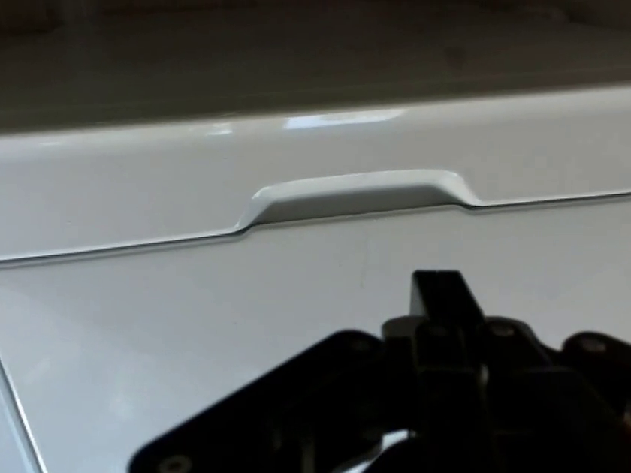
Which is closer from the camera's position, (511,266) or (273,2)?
(511,266)

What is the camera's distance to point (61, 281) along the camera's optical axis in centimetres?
36.1

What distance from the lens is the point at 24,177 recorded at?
328 mm

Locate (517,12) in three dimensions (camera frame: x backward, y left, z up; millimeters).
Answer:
(-812, -298, 331)

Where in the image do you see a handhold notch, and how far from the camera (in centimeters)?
(353, 202), 37.4 centimeters

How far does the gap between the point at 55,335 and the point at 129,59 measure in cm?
27.9

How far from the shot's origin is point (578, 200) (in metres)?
0.389

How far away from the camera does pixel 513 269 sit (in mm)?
406

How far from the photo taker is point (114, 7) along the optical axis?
1.108 metres

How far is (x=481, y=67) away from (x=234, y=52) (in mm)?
248

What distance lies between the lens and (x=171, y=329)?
1.273 feet

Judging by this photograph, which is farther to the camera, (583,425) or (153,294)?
(153,294)

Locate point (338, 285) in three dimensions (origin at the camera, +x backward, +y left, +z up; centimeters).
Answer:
(-39.1, -1.6, -3.5)

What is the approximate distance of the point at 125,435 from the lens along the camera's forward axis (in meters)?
0.424

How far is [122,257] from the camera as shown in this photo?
1.180ft

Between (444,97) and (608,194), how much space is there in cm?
14.9

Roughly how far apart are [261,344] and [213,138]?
157mm

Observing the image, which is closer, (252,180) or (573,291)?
(252,180)
